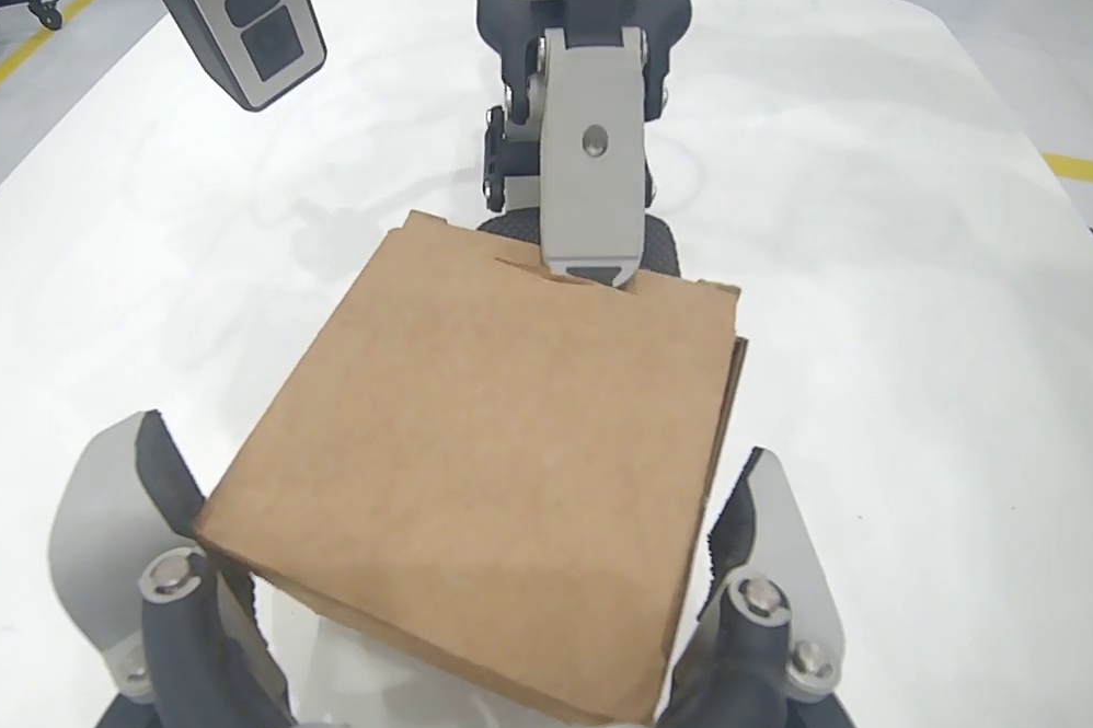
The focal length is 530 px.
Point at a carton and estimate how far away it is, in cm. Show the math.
Pixel: (489, 451)
Endpoints: (268, 409), (703, 516)
Size in pixels = sqrt((703 - 268)**2 + (516 - 409)**2) = 448 px
True size ~ 8.4 cm
Distance from the camera = focal length * true size / size in pixels = 530 * 8.4 / 448 = 9.9 cm
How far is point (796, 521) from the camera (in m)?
0.10
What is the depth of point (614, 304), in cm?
11.7
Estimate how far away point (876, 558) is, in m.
0.17
